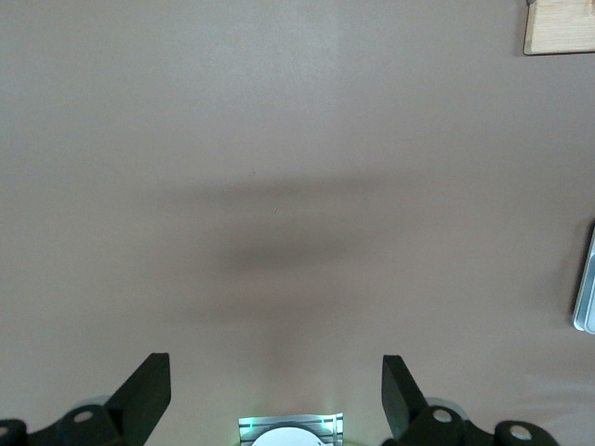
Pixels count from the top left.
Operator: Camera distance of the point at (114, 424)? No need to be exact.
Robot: The camera is 11 cm from the point at (114, 424).
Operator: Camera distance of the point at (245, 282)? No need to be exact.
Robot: The camera is 57 cm from the point at (245, 282).
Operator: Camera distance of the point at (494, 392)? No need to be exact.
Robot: The camera is 67 cm from the point at (494, 392).
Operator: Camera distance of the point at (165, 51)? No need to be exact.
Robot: The camera is 46 cm from the point at (165, 51).
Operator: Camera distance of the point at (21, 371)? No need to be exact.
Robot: The camera is 61 cm from the point at (21, 371).
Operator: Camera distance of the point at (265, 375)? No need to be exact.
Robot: The camera is 63 cm from the point at (265, 375).
